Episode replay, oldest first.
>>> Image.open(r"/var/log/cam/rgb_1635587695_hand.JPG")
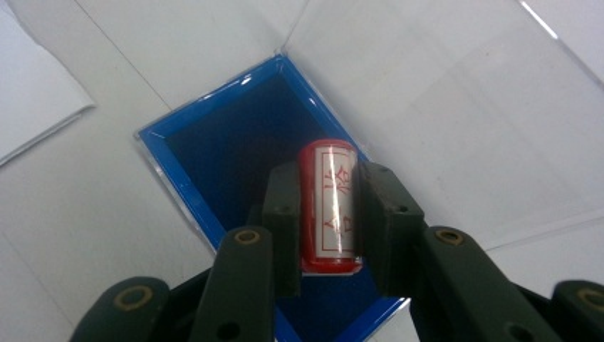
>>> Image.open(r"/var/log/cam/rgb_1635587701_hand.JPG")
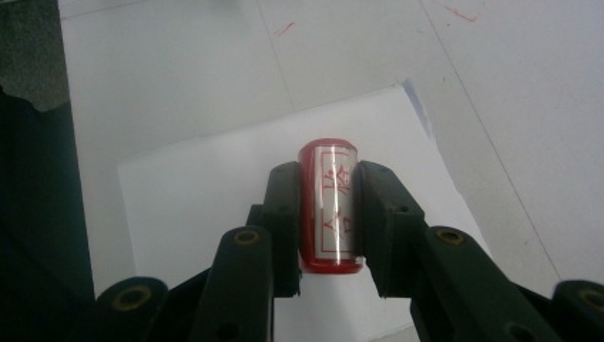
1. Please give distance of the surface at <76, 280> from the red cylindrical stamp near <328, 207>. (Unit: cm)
approximately 20.5 cm
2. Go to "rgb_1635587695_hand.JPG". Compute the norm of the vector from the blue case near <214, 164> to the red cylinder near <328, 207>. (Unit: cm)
approximately 6.8 cm
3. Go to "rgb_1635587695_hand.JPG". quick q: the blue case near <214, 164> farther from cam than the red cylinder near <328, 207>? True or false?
true
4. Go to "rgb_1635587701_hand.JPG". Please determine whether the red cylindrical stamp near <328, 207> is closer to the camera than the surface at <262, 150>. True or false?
true
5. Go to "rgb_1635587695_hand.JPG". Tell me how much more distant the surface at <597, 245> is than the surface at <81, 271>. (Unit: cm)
approximately 4.0 cm
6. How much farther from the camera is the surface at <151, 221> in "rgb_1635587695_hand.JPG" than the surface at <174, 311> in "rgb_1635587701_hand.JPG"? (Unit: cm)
8.3 cm
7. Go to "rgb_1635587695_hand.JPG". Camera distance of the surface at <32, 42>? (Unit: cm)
approximately 15.9 cm
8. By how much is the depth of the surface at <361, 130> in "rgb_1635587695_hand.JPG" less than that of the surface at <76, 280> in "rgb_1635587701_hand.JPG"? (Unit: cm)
3.3 cm
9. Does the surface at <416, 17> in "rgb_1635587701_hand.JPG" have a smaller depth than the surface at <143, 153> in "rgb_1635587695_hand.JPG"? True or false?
false
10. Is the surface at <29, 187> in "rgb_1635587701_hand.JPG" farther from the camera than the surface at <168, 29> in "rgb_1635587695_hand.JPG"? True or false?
true
